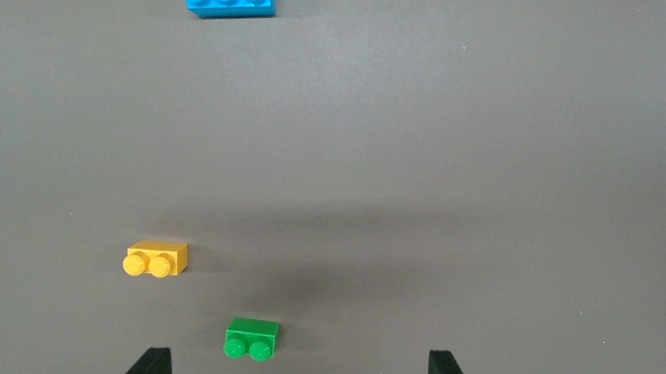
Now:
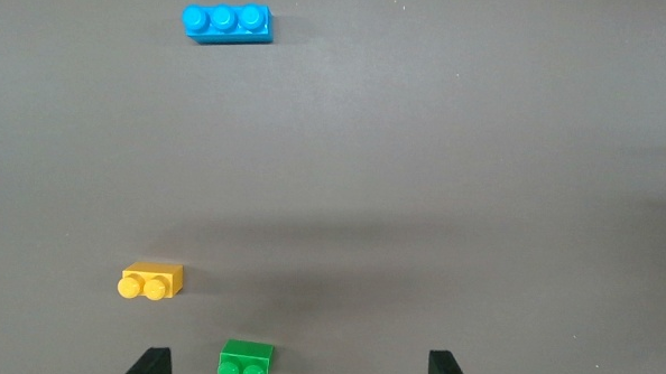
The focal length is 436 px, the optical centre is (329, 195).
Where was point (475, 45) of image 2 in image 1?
[483, 16]
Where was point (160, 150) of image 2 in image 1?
[163, 127]
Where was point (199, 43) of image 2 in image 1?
[200, 16]
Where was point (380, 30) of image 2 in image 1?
[385, 2]
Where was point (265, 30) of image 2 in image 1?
[267, 3]
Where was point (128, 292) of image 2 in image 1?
[133, 270]
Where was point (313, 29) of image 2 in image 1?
[316, 2]
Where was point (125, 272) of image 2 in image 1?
[129, 250]
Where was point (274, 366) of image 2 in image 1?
[280, 343]
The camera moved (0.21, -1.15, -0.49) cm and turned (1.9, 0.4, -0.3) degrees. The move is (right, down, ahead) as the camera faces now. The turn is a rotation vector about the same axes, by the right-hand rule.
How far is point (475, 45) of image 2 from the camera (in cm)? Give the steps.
Same point in image 1: (483, 16)
Lens distortion: small
Without the rotation = (483, 16) rotated by (-1.9, -0.4, 0.3) degrees = (479, 34)
Parallax in y = 34 - 45 = -11 px
Pixels from centre = 34 - 195 = -161 px
Depth = (focal length · move down - pixels from centre · move ahead) / parallax = (436 · (-1.15) - (-161) · (-0.49)) / (-11) = (-501.4 - 78.89) / (-11) = -580.29 / (-11) = 52.8 cm
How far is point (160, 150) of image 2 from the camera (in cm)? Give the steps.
Same point in image 1: (163, 127)
Lens distortion: small
Without the rotation = (163, 127) rotated by (-1.9, -0.4, 0.3) degrees = (161, 141)
Parallax in y = 141 - 150 = -9 px, too small to triangulate
Estimated depth ≈ 54.9 cm
